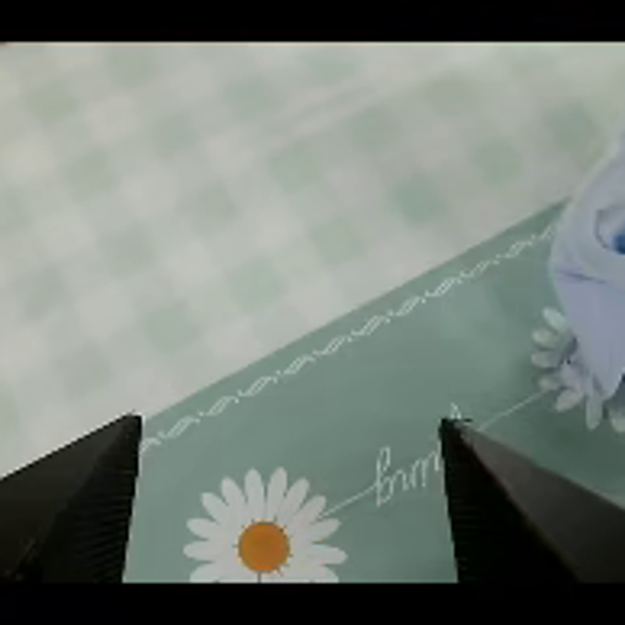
In this image, the depth of the surface at 182,455 is roughly 592 mm.
The surface at 56,269 is at a depth of 628 mm.
The distance from the camera to the surface at 349,294 is 630 mm.
